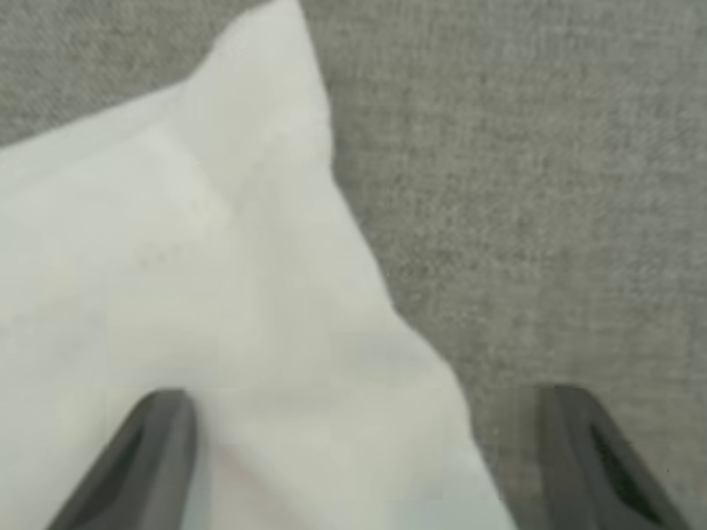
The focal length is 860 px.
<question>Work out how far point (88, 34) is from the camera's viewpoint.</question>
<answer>About 12.7 centimetres.</answer>
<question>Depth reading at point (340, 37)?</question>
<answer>About 12.2 centimetres.</answer>
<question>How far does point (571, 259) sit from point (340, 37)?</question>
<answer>About 4.4 centimetres.</answer>
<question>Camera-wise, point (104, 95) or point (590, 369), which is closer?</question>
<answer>Point (590, 369).</answer>
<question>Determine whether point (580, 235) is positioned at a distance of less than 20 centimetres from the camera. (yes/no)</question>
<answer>Yes.</answer>
